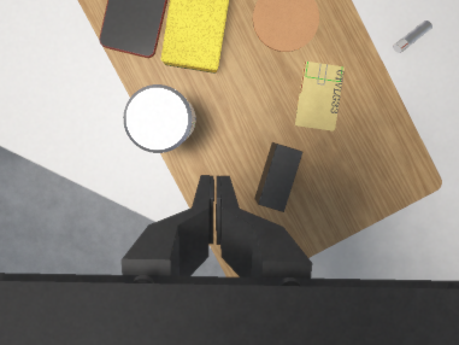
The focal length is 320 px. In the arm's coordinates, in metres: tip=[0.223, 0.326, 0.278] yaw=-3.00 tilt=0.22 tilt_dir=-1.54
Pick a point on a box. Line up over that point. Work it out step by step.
Box: pixel (277, 176)
Where the gripper would land: (208, 145)
Error right in the image: about 0.086 m
Error up in the image: about -0.036 m
Image right, in the arm's axes = (cos(yaw), sin(yaw)) = (cos(-3.00), sin(-3.00)) = (-0.990, -0.141)
Image up, in the arm's axes = (-sin(yaw), cos(yaw)) = (0.141, -0.990)
Move = error right * image right + error up * image up = 0.086 * (-0.990, -0.141) + (-0.036) * (0.141, -0.990) = (-0.090, 0.024) m
Goal = tip + move = (0.223, 0.326) + (-0.090, 0.024) = (0.133, 0.350) m
Distance to move = sqrt((-0.090)^2 + 0.024^2) = 0.093 m
Already lined up (within 0.02 m)? 0.093 >= 0.02, so no
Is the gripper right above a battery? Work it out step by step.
Battery: pixel (412, 36)
Where the gripper would land: (208, 145)
Error right in the image: about 0.261 m
Error up in the image: about 0.142 m
Image right, in the arm's axes = (cos(yaw), sin(yaw)) = (cos(-3.00), sin(-3.00)) = (-0.990, -0.141)
Image up, in the arm's axes = (-sin(yaw), cos(yaw)) = (0.141, -0.990)
Move = error right * image right + error up * image up = 0.261 * (-0.990, -0.141) + 0.142 * (0.141, -0.990) = (-0.238, -0.177) m
Goal = tip + move = (0.223, 0.326) + (-0.238, -0.177) = (-0.015, 0.149) m
Distance to move = sqrt((-0.238)^2 + (-0.177)^2) = 0.297 m
Lined up (within 0.02 m)? 0.297 >= 0.02, so no
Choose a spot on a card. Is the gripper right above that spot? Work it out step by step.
Card: pixel (319, 95)
Where the gripper would land: (208, 145)
Error right in the image: about 0.148 m
Error up in the image: about 0.066 m
Image right, in the arm's axes = (cos(yaw), sin(yaw)) = (cos(-3.00), sin(-3.00)) = (-0.990, -0.141)
Image up, in the arm's axes = (-sin(yaw), cos(yaw)) = (0.141, -0.990)
Move = error right * image right + error up * image up = 0.148 * (-0.990, -0.141) + 0.066 * (0.141, -0.990) = (-0.137, -0.086) m
Goal = tip + move = (0.223, 0.326) + (-0.137, -0.086) = (0.086, 0.240) m
Distance to move = sqrt((-0.137)^2 + (-0.086)^2) = 0.162 m
Lined up (within 0.02 m)? 0.162 >= 0.02, so no
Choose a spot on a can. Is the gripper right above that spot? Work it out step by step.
Can: pixel (158, 118)
Where the gripper would land: (208, 145)
Error right in the image: about -0.049 m
Error up in the image: about 0.034 m
Image right, in the arm's axes = (cos(yaw), sin(yaw)) = (cos(-3.00), sin(-3.00)) = (-0.990, -0.141)
Image up, in the arm's axes = (-sin(yaw), cos(yaw)) = (0.141, -0.990)
Move = error right * image right + error up * image up = -0.049 * (-0.990, -0.141) + 0.034 * (0.141, -0.990) = (0.053, -0.027) m
Goal = tip + move = (0.223, 0.326) + (0.053, -0.027) = (0.276, 0.299) m
Distance to move = sqrt(0.053^2 + (-0.027)^2) = 0.059 m
Lined up (within 0.02 m)? 0.059 >= 0.02, so no
